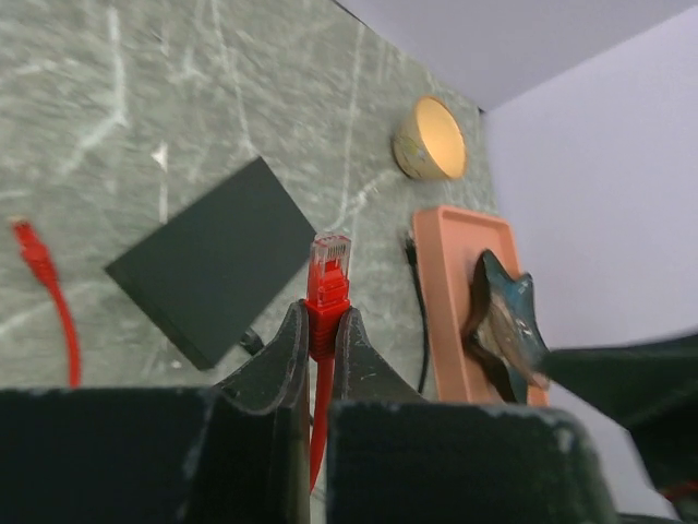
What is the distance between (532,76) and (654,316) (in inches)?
17.71

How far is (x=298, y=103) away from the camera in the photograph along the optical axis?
0.463m

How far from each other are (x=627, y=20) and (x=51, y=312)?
0.824m

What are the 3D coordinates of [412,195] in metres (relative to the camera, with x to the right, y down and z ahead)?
(0.089, -0.093, 0.580)

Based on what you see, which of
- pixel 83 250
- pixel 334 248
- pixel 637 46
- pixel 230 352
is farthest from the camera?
pixel 637 46

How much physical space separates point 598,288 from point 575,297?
1.48 inches

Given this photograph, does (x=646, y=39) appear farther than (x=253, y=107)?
Yes

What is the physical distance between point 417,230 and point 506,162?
0.367 metres

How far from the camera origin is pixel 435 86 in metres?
0.711

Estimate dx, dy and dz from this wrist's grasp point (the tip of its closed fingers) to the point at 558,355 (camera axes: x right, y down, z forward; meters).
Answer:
(0.121, 0.031, 0.081)

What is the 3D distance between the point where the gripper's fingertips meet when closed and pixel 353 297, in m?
0.304

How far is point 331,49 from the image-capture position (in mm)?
526

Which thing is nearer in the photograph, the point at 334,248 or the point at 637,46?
the point at 334,248

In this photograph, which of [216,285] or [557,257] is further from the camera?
[557,257]

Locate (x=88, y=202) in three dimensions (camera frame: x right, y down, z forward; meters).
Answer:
(-0.177, -0.043, 0.290)

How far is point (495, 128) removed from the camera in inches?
32.88

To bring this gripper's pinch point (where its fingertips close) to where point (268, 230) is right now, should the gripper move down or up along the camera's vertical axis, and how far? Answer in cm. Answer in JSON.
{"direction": "up", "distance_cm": 4.6}

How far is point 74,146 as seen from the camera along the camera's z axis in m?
0.292

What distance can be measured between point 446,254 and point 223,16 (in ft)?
1.168

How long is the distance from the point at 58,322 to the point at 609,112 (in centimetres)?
79.9

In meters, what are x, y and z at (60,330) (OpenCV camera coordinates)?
(-0.177, 0.040, 0.261)

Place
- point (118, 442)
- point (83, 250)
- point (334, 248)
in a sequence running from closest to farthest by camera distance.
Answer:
point (118, 442), point (334, 248), point (83, 250)

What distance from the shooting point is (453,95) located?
75.1 centimetres

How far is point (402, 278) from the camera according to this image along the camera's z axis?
52.0 centimetres

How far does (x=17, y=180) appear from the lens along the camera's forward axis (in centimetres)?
26.4

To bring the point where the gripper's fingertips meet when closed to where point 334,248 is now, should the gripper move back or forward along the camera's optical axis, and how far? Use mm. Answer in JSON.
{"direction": "back", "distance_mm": 18}

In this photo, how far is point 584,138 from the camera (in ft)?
2.358
